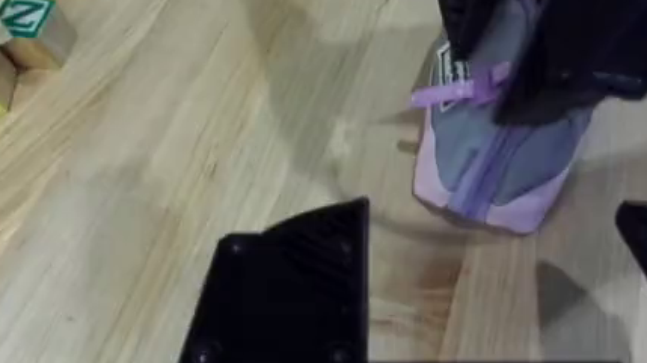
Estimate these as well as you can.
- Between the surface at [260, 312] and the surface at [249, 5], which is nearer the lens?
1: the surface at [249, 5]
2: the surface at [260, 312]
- 2
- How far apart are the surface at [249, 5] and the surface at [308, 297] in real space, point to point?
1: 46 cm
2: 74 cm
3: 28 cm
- 3
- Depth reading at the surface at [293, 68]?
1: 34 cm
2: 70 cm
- 1
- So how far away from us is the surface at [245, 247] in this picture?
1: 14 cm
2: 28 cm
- 1
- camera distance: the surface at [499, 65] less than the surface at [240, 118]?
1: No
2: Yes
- 2
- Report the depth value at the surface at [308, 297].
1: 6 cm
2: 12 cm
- 2
